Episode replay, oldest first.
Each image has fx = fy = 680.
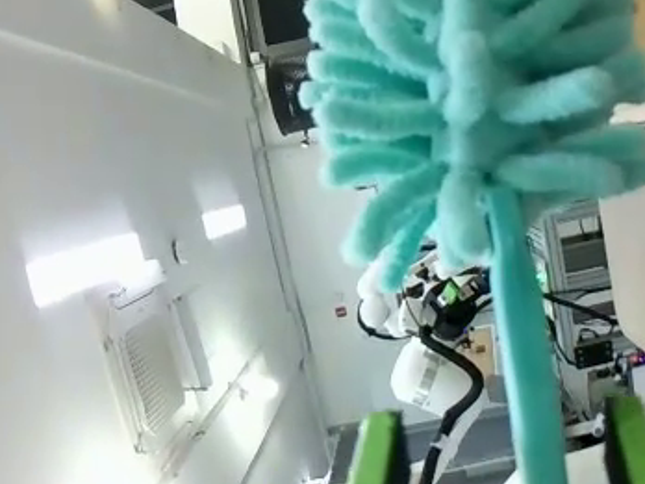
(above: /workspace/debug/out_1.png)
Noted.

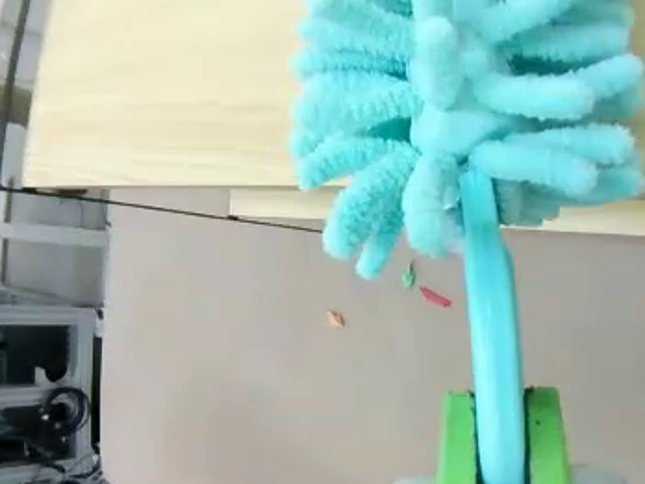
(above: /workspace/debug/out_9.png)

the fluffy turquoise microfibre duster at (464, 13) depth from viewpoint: 0.13 m
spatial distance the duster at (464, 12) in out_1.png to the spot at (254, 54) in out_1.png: 6.12 m
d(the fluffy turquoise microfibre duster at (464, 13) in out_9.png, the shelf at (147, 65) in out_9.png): 0.19 m
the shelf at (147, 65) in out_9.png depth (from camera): 0.29 m
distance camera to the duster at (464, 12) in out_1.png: 0.13 m
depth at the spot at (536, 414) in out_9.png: 0.13 m
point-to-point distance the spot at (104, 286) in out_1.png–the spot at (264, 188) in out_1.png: 3.09 m
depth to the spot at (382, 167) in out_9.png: 0.15 m
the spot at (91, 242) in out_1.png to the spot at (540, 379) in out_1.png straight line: 2.96 m
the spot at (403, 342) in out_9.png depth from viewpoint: 0.58 m
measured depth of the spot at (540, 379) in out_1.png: 0.12 m
